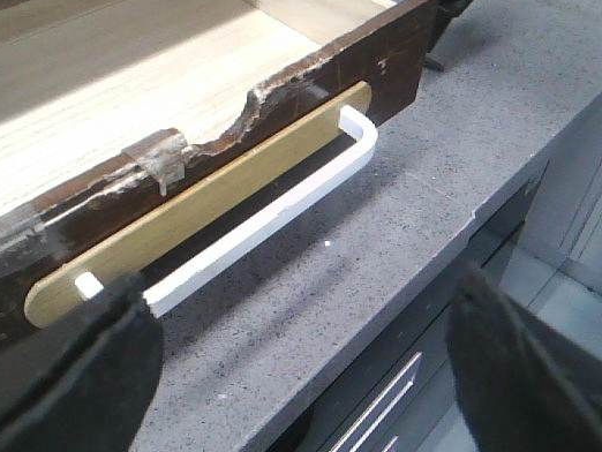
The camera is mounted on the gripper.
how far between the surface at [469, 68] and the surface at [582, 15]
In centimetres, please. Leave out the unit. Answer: 19.2
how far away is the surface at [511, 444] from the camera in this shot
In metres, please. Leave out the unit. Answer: 0.091
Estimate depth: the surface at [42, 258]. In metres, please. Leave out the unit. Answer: 0.210
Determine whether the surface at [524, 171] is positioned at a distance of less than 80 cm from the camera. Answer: yep
